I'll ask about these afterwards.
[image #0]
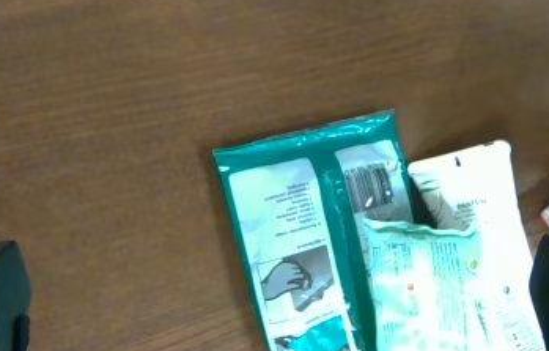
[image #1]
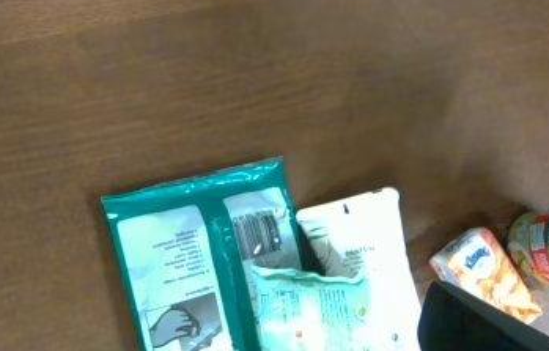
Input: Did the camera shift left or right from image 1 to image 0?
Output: left
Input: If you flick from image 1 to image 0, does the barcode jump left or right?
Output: right
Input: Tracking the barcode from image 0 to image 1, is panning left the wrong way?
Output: no
